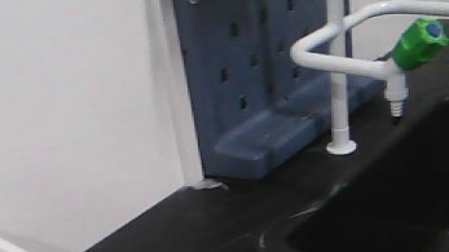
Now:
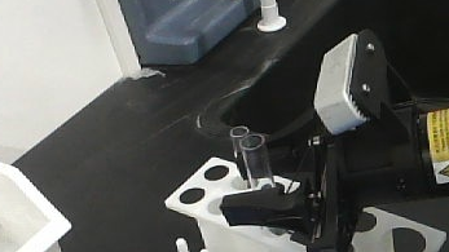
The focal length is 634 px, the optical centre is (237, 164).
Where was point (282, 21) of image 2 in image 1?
[352, 145]
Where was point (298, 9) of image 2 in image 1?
[368, 135]
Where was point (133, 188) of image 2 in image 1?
out of view
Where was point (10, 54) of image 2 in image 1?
[79, 154]
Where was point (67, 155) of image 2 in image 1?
out of view
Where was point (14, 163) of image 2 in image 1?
out of view
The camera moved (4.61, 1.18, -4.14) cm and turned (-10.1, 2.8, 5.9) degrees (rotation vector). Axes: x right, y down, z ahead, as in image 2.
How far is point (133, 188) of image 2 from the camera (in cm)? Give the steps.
In image 1: out of view, so can't triangulate
Depth by eye: about 73.8 cm
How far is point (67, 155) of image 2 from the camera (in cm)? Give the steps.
In image 1: out of view, so can't triangulate
Depth by eye: about 82.1 cm
